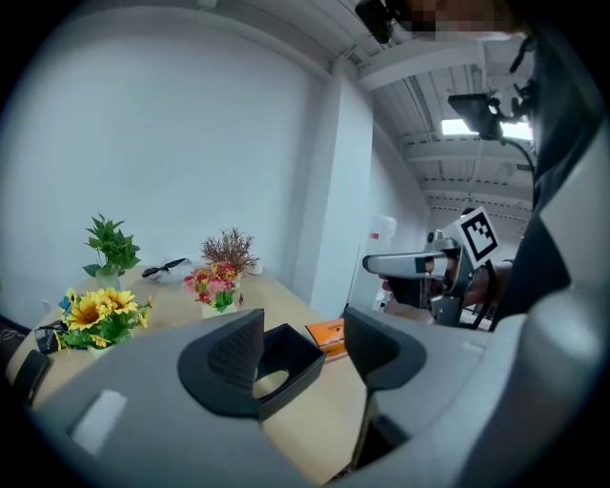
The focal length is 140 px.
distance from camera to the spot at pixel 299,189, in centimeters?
117.4 centimeters

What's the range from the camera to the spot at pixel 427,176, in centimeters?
264.5 centimeters

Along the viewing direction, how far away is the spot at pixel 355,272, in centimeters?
145.5 centimeters

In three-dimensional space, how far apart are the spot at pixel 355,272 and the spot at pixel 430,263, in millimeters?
1398 millimeters

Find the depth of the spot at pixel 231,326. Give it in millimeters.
64 millimeters

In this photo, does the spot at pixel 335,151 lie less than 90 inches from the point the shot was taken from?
yes

